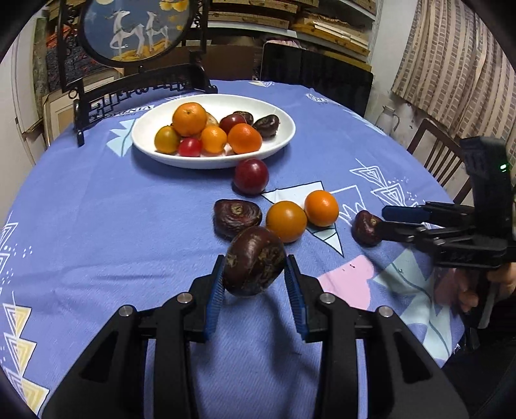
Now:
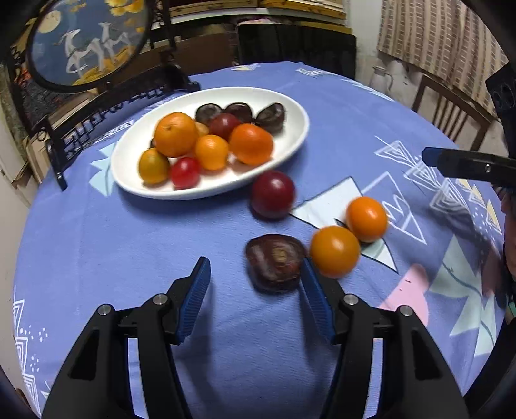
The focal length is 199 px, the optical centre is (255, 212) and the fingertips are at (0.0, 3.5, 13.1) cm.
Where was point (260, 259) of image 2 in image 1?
[222, 208]
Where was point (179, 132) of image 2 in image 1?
[194, 117]
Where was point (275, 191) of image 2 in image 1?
[252, 172]
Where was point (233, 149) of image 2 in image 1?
[229, 140]
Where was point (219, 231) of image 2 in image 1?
[203, 194]
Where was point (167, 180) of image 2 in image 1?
[175, 152]
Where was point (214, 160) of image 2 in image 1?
[213, 145]
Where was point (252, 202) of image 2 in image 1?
[234, 179]
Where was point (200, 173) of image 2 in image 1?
[201, 153]
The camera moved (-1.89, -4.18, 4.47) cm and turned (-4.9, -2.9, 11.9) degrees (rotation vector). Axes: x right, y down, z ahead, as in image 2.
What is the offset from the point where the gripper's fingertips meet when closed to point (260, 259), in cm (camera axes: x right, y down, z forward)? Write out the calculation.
In image 1: (222, 208)
Lens distortion: small
Corrected for the turn = (222, 208) rotated by (4.9, 2.9, -11.9) degrees = (230, 197)
Disparity in y = 197 - 259 = -62 px
Pixels from centre = 197 - 212 = -15 px
Depth = (focal length * move down - pixels from centre * move ahead) / disparity = (199 * (-4.18) - (-15) * 4.47) / (-62) = (-831.82 - (-67.05)) / (-62) = -764.77 / (-62) = 12.3 cm
Right of the camera = (x - centre x) * depth / focal length = (260 - 255) * 12.3 / 199 = 0.3 cm
Down from the camera = (y - centre y) * depth / focal length = (259 - 212) * 12.3 / 199 = 2.9 cm
From the fingertips = (right, down, depth) - fingertips = (0.3, 2.9, 12.3) - (0.0, 3.5, 13.1) = (0.3, -0.6, -0.8) cm
If I closed now, would that point be between the fingertips? yes
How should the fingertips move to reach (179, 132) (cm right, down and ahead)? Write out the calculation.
In image 1: (194, 117)
Lens distortion: too large to triangulate
Depth ≈ 16.3 cm
Right of the camera ≈ -7.0 cm
Down from the camera ≈ -7.4 cm
From the fingertips = (right, down, depth) - fingertips = (-7.0, -7.4, 16.3) - (0.0, 3.5, 13.1) = (-7.0, -10.9, 3.2) cm
If I closed now, would that point be between the fingertips? no
